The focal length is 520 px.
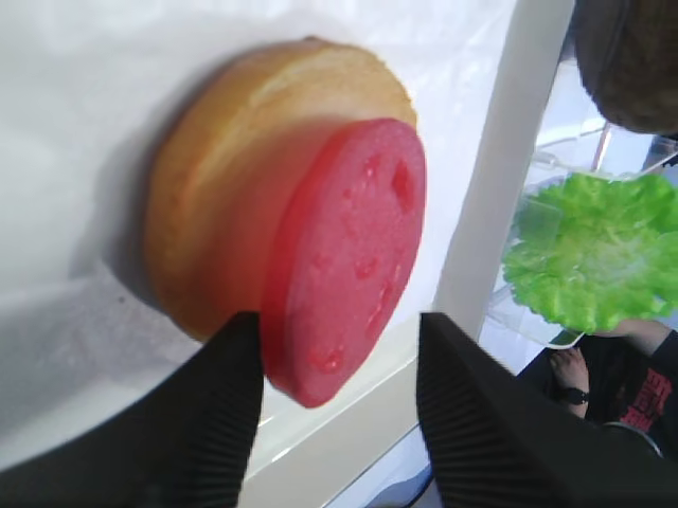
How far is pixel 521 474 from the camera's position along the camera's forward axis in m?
0.061

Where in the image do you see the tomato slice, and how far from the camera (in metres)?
(350,255), 0.130 metres

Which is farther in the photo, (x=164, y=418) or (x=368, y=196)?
(x=368, y=196)

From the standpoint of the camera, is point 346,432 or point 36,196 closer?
point 36,196

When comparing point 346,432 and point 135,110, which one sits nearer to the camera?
point 135,110

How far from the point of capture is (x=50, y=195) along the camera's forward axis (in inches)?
4.28

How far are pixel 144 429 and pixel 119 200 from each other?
6.5 centimetres

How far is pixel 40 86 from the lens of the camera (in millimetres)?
100

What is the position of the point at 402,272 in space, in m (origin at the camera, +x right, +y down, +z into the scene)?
(0.020, 0.014, 0.168)

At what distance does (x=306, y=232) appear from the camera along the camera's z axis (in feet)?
0.360

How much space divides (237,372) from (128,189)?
54 mm

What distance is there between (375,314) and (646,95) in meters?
0.180

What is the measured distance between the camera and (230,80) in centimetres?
11.9

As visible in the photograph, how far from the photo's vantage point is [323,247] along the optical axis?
116mm

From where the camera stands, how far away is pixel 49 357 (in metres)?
0.122

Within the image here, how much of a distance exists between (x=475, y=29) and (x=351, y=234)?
0.391 feet

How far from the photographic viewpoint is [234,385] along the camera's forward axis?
92 mm

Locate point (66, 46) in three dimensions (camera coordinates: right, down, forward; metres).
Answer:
(-0.053, -0.035, 0.101)
